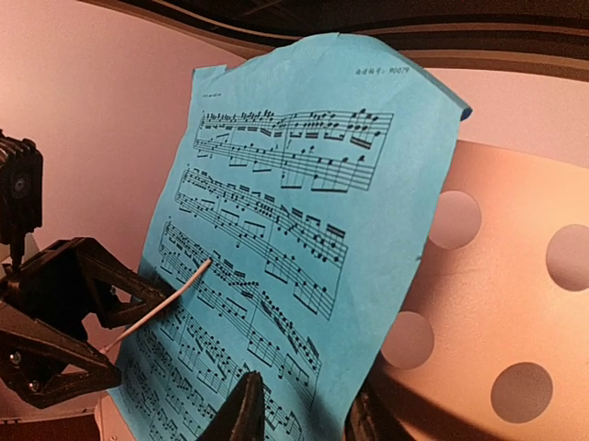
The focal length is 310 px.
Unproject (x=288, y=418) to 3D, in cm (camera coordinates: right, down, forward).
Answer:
(-0.4, 8.0, 10.7)

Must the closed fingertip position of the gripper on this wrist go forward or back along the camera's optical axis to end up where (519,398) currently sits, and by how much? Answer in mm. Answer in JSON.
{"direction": "back", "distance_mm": 27}

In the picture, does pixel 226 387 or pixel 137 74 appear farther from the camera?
pixel 137 74

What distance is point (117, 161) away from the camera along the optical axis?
564 millimetres

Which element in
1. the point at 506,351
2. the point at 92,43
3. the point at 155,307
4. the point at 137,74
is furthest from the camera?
the point at 137,74

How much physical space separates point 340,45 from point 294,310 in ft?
0.348

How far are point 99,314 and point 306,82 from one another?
206 mm

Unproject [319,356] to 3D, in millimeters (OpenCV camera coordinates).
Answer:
(7, 46, 98)

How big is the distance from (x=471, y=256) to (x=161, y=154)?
0.670 meters

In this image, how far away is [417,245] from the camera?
7.9 cm

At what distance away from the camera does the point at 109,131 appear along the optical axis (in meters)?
0.536

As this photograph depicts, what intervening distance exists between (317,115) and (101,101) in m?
0.589

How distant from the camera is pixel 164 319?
187 mm

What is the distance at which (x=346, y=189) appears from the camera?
102 millimetres

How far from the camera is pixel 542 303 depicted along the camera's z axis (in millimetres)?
69

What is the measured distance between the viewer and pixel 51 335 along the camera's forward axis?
0.359 feet

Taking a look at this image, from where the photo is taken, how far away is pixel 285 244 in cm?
12.4

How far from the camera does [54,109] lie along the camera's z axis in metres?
0.442

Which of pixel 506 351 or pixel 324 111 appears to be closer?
pixel 506 351

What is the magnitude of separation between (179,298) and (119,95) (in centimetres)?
54.5

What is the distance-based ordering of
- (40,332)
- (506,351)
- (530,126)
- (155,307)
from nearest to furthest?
(506,351)
(40,332)
(155,307)
(530,126)

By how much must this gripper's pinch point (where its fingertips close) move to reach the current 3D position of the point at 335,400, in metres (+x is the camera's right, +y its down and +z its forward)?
(0.010, 0.003, -0.005)

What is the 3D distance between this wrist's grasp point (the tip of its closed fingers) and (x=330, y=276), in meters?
0.038

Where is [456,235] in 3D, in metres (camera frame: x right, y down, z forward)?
(0.050, 0.006, 0.091)

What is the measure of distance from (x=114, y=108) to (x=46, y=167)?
0.182 metres

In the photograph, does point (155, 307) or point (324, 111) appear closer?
point (324, 111)

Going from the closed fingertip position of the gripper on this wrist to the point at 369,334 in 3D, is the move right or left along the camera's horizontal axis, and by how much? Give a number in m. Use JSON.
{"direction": "right", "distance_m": 0.019}
